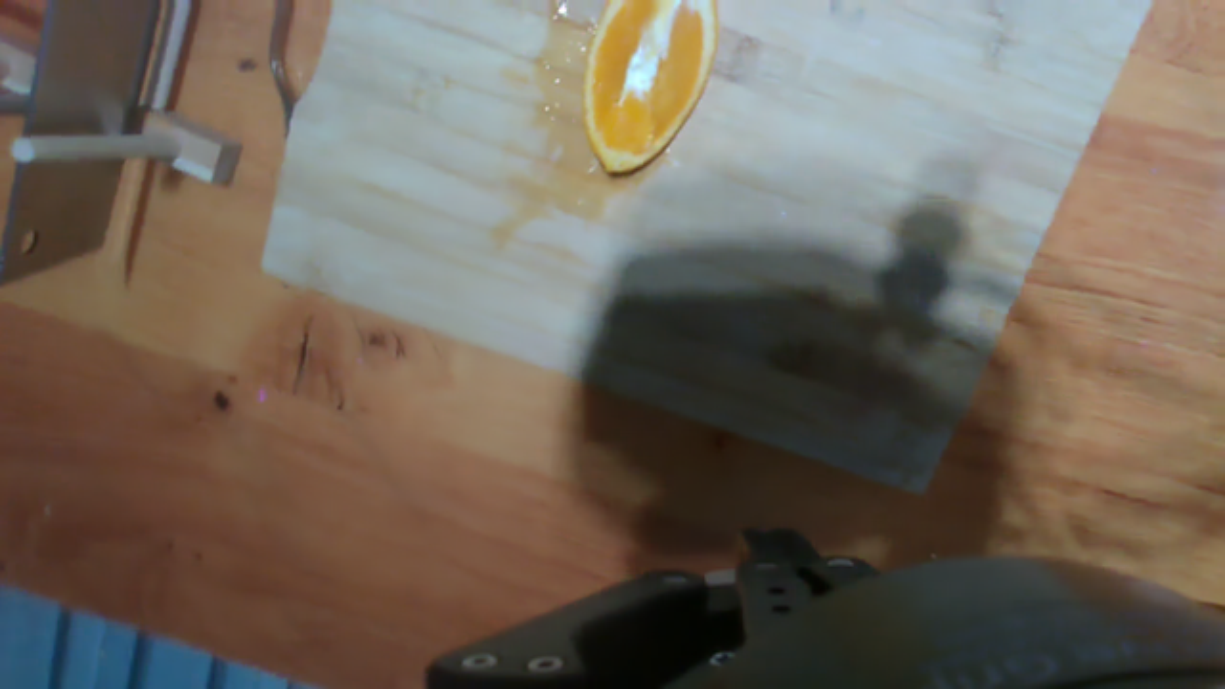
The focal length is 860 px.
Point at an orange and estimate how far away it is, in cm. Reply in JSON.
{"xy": [657, 35], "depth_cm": 33.6}
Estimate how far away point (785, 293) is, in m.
0.394
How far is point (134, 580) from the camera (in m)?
0.482
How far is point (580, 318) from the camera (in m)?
0.405
